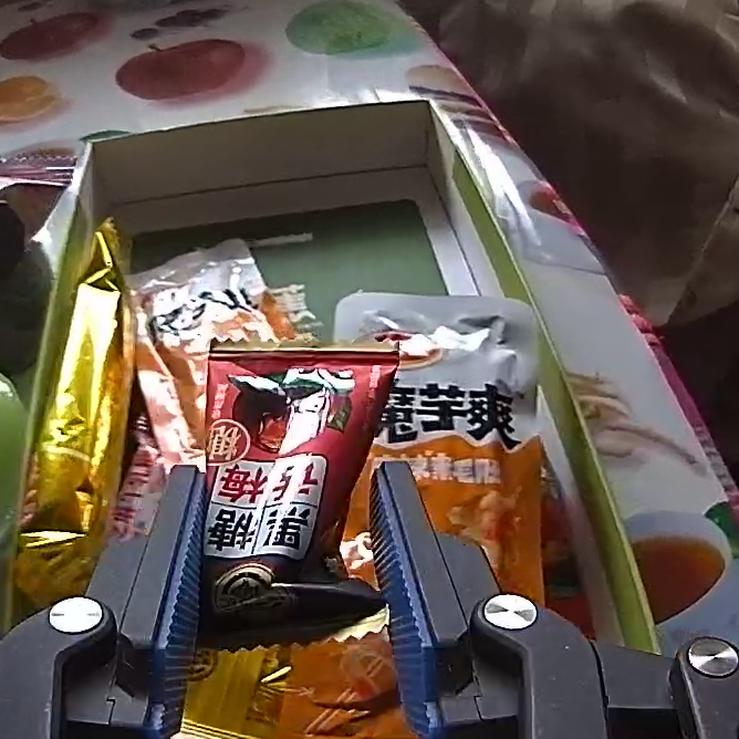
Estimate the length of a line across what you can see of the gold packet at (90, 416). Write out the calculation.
True size: about 2.2 cm
Endpoints: (45, 409), (126, 423)
Size in pixels = sqrt((126 - 45)^2 + (423 - 409)^2) = 82 px
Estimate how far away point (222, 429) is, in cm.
12.4
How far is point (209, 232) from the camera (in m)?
0.276
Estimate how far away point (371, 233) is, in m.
0.268
